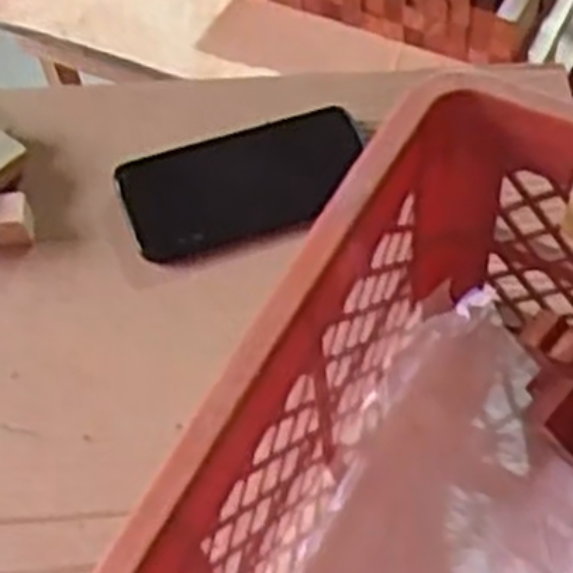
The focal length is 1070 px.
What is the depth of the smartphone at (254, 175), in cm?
69.2
